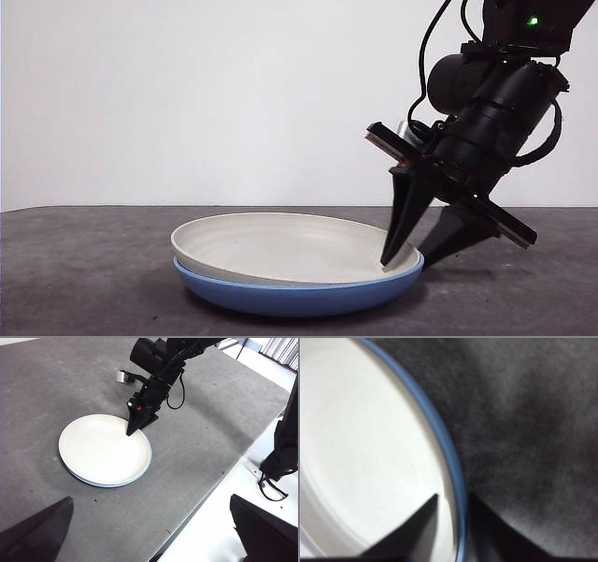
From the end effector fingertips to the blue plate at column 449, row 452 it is 29 mm.
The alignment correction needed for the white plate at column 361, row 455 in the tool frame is 71 mm to the left and 10 mm up.
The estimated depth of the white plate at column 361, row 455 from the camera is 161 mm.
